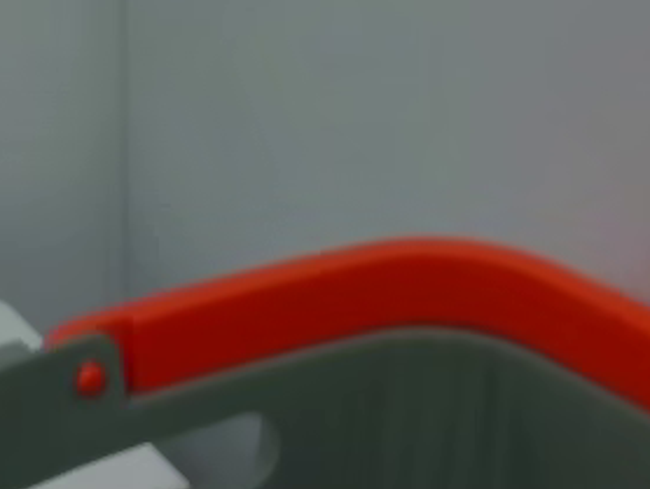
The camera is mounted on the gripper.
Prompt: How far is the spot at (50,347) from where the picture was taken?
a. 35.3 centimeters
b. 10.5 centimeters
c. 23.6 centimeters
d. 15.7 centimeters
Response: a

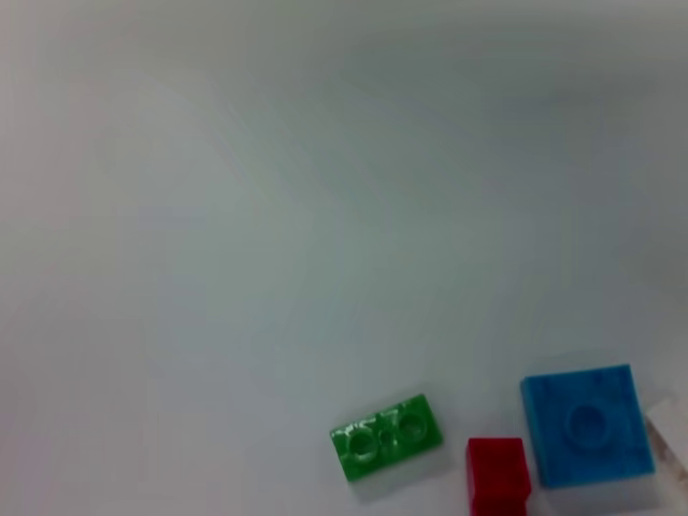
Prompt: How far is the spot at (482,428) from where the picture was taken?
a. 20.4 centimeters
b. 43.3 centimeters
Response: a

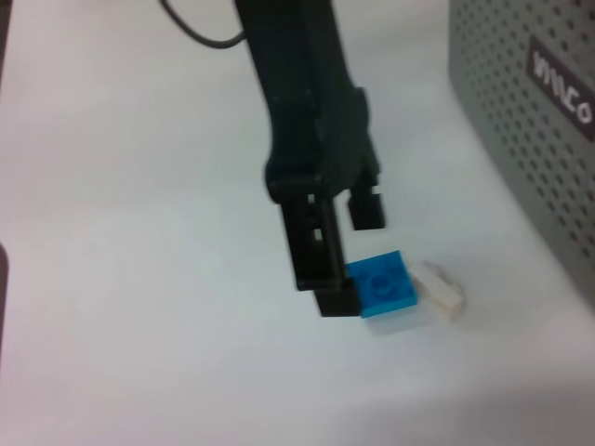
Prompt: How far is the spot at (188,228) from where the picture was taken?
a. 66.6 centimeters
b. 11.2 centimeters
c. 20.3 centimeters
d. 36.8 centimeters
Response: d

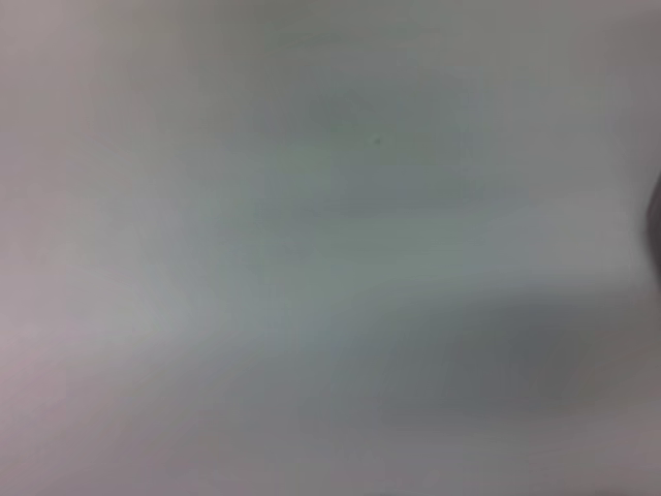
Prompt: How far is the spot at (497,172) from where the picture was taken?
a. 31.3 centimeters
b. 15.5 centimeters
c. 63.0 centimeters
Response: a

